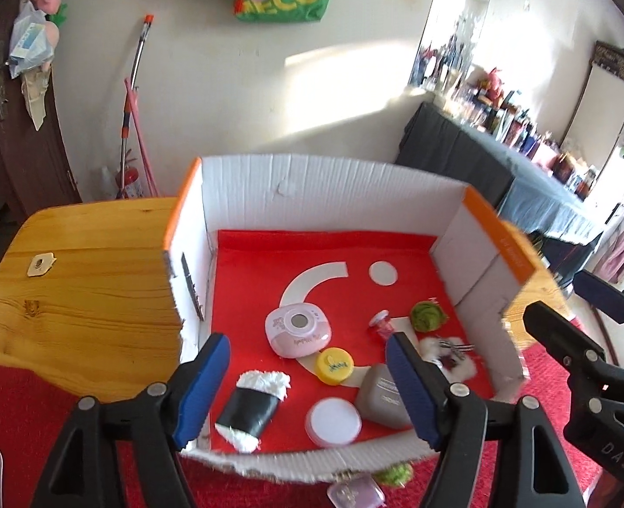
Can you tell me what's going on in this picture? An open box with a red bottom holds an assortment of small items on a table, with dark gripper fingers with blue pads reaching in from the front and a cluttered dresser-like surface in the background.
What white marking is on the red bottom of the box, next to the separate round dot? A curved, question-mark-like shape
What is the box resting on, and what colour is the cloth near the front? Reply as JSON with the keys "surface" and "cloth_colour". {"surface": "wooden table", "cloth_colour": "red"}
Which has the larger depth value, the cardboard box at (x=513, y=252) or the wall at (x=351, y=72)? the wall
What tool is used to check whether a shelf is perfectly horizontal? A spirit level
